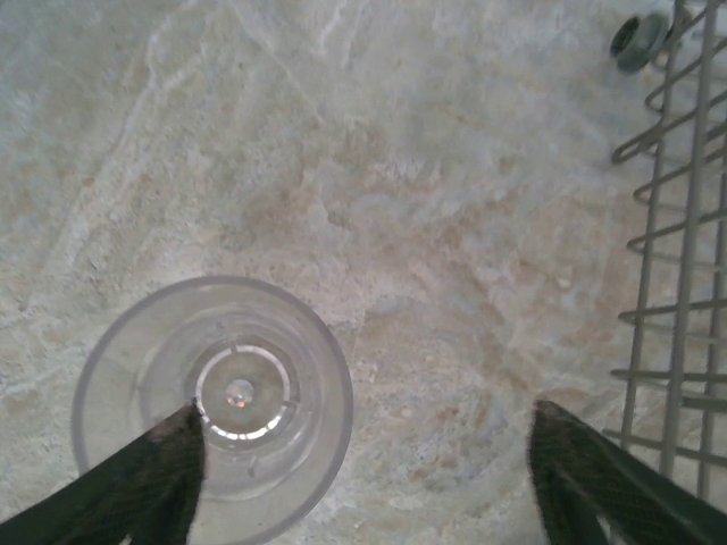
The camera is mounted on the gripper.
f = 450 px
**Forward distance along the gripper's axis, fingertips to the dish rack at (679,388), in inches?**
Something like 2.5 in.

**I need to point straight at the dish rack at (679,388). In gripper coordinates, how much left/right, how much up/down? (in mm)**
Go 124 mm to the right and 47 mm down.

